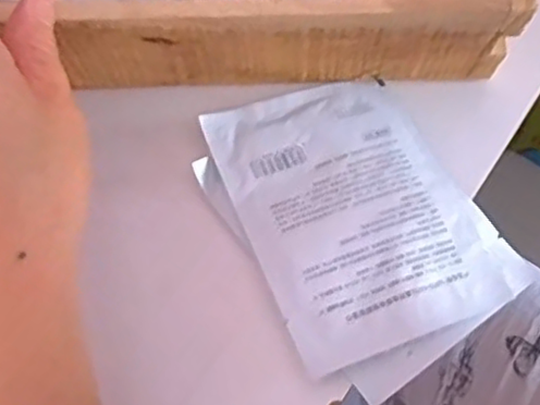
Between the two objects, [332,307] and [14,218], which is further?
[332,307]

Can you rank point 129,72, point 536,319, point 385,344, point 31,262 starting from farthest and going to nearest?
1. point 536,319
2. point 129,72
3. point 385,344
4. point 31,262

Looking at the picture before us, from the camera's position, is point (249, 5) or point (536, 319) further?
point (536, 319)

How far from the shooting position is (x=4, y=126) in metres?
0.22

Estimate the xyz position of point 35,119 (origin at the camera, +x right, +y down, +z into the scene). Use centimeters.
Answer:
(-7.5, -2.7, 22.8)

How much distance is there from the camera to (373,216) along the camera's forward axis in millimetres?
302

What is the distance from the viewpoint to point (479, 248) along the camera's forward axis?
304 millimetres

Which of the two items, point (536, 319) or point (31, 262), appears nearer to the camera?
point (31, 262)

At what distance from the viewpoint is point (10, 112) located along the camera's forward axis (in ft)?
0.72

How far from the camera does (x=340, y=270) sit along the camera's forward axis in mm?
291

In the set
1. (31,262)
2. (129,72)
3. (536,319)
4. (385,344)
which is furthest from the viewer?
(536,319)

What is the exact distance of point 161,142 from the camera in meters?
0.32

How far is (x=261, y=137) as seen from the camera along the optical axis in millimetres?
321

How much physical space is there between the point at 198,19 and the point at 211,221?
0.09 meters

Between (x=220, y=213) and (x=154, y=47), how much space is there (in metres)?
0.08

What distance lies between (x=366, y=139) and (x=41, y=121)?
15.0 centimetres

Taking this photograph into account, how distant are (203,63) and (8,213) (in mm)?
137

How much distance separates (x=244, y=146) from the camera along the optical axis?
1.048 feet

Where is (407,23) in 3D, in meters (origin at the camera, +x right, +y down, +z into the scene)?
(0.057, -0.074, 0.293)

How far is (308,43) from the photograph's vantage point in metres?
0.30

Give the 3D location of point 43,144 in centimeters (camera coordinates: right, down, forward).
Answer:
(-7.2, -1.9, 22.7)

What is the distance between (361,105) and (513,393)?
11.55 inches

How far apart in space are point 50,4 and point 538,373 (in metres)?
0.42
